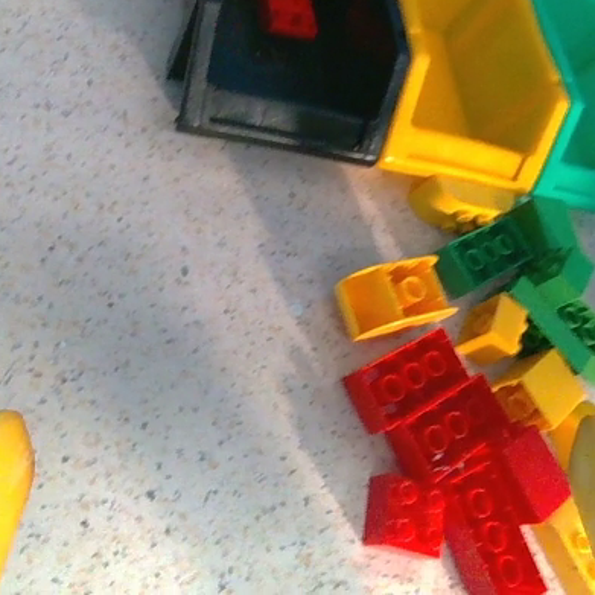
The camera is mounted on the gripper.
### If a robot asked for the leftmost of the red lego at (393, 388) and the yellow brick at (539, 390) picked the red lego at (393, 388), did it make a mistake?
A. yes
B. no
B. no

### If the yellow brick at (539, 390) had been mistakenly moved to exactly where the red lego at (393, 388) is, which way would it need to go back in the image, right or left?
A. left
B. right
B. right

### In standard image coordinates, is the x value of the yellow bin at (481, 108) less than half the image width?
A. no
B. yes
A. no

